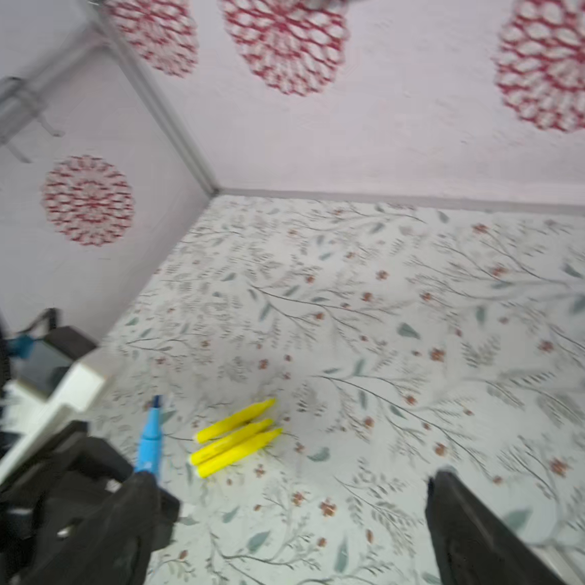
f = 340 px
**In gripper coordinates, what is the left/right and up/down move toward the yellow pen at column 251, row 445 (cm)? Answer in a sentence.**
It's 5.5 cm left and 25.6 cm down in the gripper's frame.

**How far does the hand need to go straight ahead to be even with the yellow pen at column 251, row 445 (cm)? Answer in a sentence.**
It's 24.3 cm.

